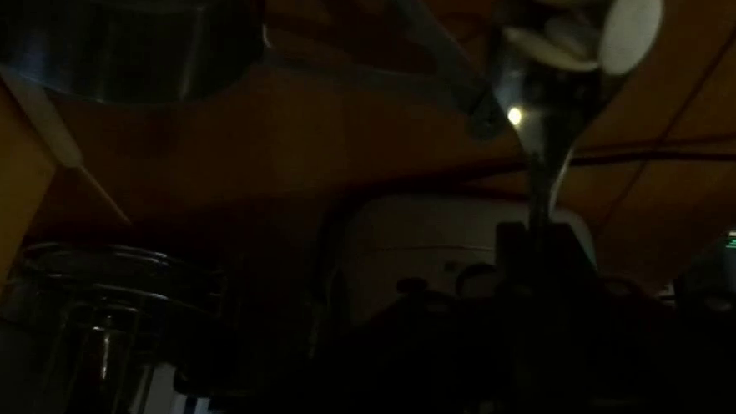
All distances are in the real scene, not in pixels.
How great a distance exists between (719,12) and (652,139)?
0.081 m

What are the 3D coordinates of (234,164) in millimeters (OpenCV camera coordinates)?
(-72, -24, 340)

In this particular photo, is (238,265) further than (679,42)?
Yes

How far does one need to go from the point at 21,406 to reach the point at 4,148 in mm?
260

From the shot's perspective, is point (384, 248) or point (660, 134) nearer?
point (660, 134)

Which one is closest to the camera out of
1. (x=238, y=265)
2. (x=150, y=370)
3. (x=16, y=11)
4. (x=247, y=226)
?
(x=16, y=11)

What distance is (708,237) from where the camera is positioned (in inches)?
14.10

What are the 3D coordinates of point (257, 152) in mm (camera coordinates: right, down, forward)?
(-57, -29, 328)

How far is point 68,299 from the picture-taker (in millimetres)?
484

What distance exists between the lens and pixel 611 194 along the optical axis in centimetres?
32.3

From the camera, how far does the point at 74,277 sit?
473 mm

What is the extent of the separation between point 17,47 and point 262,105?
4.16 inches

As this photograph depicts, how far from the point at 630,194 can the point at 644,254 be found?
0.288ft

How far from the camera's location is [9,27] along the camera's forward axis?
0.659 feet

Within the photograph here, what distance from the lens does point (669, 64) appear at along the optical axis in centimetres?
23.0

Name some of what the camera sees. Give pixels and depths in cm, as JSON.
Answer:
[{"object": "metal spoon", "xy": [549, 129], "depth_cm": 13.7}]

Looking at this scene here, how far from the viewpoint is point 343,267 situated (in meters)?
0.347

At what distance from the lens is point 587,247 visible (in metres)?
0.368
